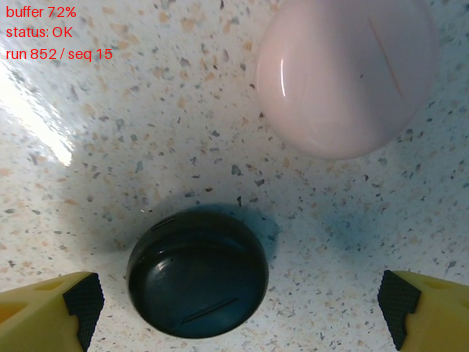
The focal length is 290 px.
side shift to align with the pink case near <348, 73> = right by 2.8 centimeters
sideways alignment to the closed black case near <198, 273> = left by 1.3 centimeters
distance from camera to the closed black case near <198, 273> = 9.3 centimeters
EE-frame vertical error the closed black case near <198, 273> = up by 0.4 centimeters
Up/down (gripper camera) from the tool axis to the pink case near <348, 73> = up
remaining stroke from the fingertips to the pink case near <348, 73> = 1.0 centimeters
